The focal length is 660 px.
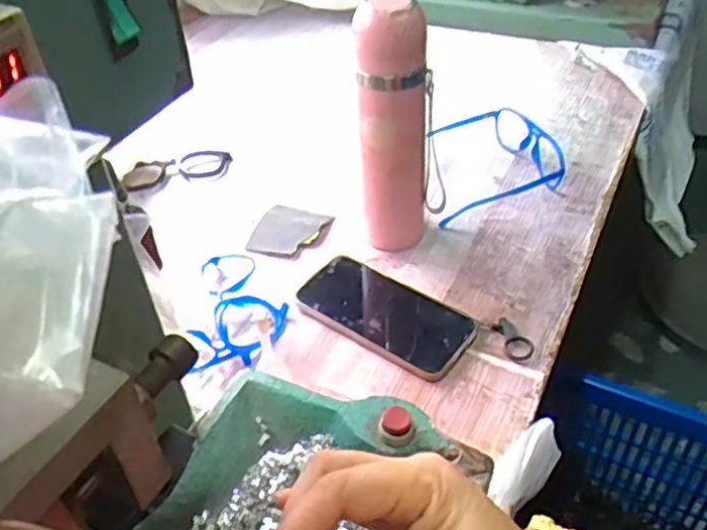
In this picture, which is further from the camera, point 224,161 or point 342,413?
point 224,161

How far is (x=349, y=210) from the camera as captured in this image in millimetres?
717

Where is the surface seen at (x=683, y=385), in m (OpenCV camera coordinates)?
(0.732, 0.268, 1.454)

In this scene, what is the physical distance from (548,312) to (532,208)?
158 millimetres

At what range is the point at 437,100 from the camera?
3.796 feet

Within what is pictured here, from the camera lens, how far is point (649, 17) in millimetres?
1004

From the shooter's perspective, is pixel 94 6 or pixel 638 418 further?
pixel 638 418

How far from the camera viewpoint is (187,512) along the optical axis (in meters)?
0.41

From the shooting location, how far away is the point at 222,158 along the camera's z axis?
81.4 cm

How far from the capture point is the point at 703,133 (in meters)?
2.06

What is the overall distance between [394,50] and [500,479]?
342 mm

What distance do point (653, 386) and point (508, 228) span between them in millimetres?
965

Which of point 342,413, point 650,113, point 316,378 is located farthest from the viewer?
point 650,113

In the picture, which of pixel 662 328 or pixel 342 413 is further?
pixel 662 328

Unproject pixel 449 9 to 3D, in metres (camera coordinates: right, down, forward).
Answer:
(0.164, -0.436, 1.128)

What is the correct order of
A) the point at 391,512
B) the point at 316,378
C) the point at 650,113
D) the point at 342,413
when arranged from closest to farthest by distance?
the point at 391,512 < the point at 342,413 < the point at 316,378 < the point at 650,113

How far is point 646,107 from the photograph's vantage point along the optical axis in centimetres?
87.1

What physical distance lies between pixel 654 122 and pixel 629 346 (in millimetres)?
765

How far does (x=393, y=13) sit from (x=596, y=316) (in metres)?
1.18

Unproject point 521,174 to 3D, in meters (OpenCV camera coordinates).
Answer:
(0.195, -0.105, 0.764)

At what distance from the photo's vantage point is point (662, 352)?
59.36 inches

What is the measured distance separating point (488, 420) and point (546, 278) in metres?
0.18

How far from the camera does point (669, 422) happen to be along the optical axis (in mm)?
928
